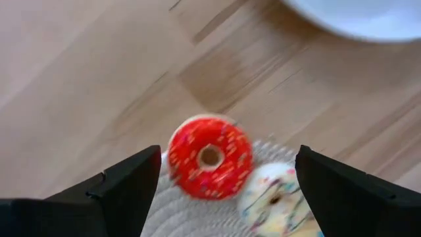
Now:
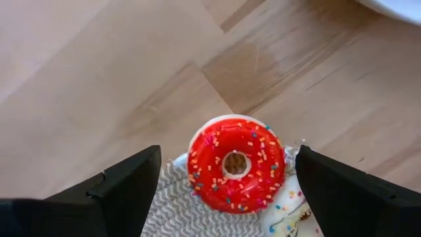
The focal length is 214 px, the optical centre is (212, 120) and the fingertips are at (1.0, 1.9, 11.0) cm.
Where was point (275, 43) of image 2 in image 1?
[240, 52]
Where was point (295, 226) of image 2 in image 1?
[265, 208]
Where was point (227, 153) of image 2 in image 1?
[202, 148]
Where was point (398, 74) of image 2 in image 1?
[343, 77]
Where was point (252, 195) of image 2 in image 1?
[225, 183]
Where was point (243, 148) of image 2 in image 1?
[215, 143]
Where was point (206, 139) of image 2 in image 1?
[183, 136]
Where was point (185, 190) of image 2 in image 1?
[168, 183]
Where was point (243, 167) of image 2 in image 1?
[217, 159]
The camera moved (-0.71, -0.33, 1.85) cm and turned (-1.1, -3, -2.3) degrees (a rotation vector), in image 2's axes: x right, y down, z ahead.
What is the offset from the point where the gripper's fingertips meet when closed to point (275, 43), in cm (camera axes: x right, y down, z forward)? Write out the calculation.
Same point in image 1: (240, 52)
Lens distortion: small
With the camera's turn undone = (240, 52) rotated by (1.1, 3, 2.3) degrees = (255, 48)
Disparity in x = 255 - 275 = -20 px
Pixels from centre = 255 - 212 = 43 px
Depth = (focal length * move right - pixels from centre * move ahead) / disparity = (214 * (-0.71) - 43 * 1.85) / (-20) = (-151.94 - 79.55) / (-20) = -231.49 / (-20) = 11.6 cm
Right of the camera = (x - centre x) * depth / focal length = (275 - 212) * 11.6 / 214 = 3.4 cm
Down from the camera = (y - centre y) * depth / focal length = (43 - 120) * 11.6 / 214 = -4.2 cm
From the fingertips = (right, down, depth) - fingertips = (3.4, -4.2, 11.6) - (1.0, 1.9, 11.0) = (2.4, -6.1, 0.6) cm
Would the fingertips close on that exact spot? no
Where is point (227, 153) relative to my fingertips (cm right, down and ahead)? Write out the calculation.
Same point in image 1: (202, 148)
Lens distortion: small
With the camera's turn undone = (202, 148) rotated by (1.1, 3, 2.3) degrees = (212, 144)
Disparity in x = 212 - 227 = -15 px
Pixels from centre = 212 - 212 = 0 px
Depth = (focal length * move right - pixels from centre * move ahead) / disparity = (214 * (-0.71) - 0 * 1.85) / (-15) = (-151.94 - 0) / (-15) = -151.94 / (-15) = 10.1 cm
Right of the camera = (x - centre x) * depth / focal length = (227 - 212) * 10.1 / 214 = 0.7 cm
Down from the camera = (y - centre y) * depth / focal length = (153 - 120) * 10.1 / 214 = 1.6 cm
From the fingertips = (right, down, depth) - fingertips = (0.7, 1.6, 10.1) - (1.0, 1.9, 11.0) = (-0.3, -0.3, -0.9) cm
Would the fingertips close on that exact spot? yes
